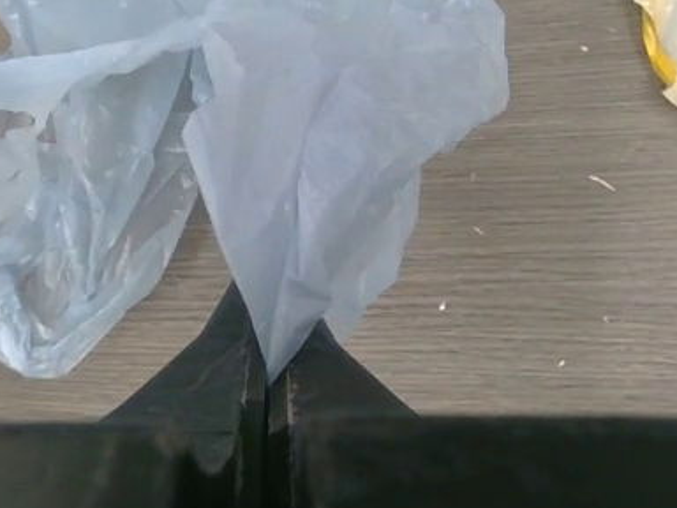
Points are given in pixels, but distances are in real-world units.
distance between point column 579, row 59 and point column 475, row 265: 88 millimetres
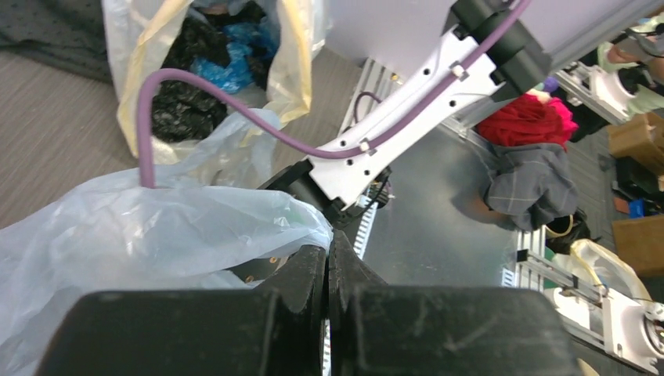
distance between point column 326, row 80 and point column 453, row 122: 347 millimetres
